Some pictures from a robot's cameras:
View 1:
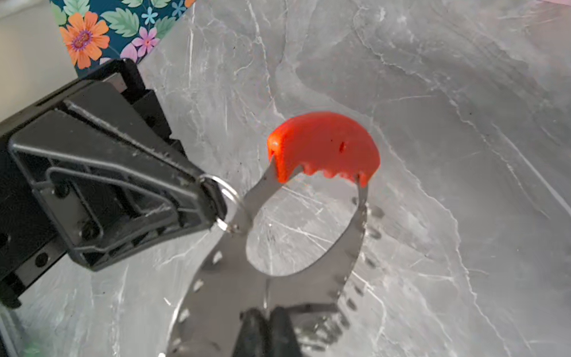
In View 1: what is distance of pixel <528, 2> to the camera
466 mm
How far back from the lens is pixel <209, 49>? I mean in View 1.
634 mm
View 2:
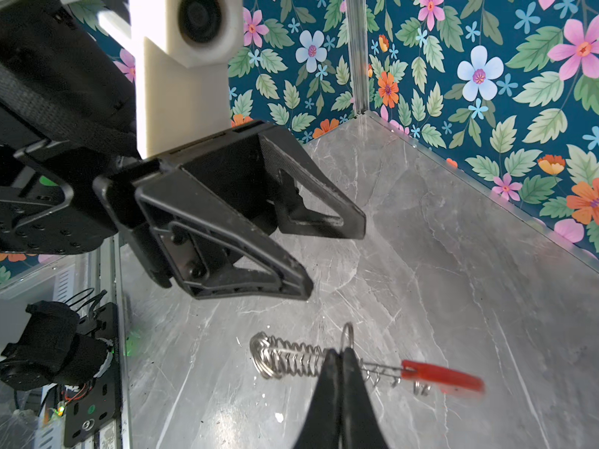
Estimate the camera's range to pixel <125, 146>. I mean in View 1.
138 mm
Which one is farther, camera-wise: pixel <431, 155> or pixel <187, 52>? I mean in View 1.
pixel <187, 52>
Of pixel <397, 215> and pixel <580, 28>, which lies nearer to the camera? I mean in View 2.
pixel <580, 28>
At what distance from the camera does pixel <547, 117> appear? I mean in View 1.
408 mm
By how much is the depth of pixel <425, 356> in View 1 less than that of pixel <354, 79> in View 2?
343 mm
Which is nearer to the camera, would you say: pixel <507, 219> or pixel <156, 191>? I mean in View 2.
pixel <156, 191>
